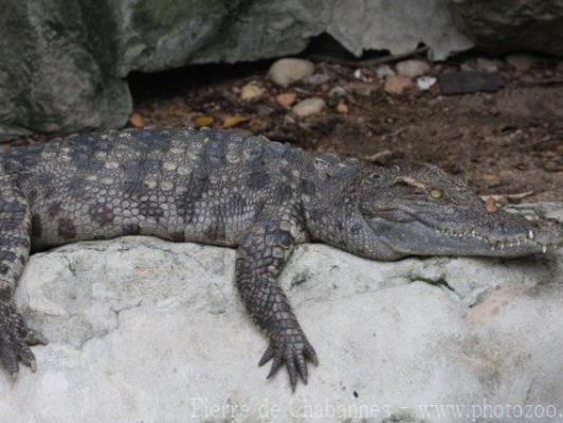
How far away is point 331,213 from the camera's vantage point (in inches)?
173

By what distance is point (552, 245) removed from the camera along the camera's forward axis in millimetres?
3835

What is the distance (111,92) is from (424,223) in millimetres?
3117

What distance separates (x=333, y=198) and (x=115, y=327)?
4.26 feet

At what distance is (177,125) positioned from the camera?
660cm

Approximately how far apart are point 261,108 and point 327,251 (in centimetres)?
267

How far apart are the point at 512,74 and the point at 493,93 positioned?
0.29m

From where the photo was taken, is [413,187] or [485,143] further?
[485,143]

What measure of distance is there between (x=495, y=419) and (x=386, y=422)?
48 centimetres

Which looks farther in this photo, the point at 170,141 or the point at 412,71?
the point at 412,71

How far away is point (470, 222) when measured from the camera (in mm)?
4025

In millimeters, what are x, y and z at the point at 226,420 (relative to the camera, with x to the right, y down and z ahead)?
(-230, 880, 3620)

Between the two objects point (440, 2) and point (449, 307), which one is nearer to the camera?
point (449, 307)

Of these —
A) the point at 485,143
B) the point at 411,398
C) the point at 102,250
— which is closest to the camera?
the point at 411,398

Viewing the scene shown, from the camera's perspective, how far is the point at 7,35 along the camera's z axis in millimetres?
5841

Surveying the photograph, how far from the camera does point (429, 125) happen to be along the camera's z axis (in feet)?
21.3

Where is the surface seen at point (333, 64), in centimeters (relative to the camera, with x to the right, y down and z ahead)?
(44, -124, 721)

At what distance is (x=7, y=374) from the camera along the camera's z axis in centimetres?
378

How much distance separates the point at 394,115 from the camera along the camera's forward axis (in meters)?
6.65

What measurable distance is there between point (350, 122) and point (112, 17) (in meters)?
1.94

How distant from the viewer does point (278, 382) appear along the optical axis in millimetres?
3734

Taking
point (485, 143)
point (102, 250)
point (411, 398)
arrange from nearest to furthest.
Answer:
point (411, 398) → point (102, 250) → point (485, 143)

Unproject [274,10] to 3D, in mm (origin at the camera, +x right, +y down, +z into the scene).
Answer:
(-54, -1583, 6754)
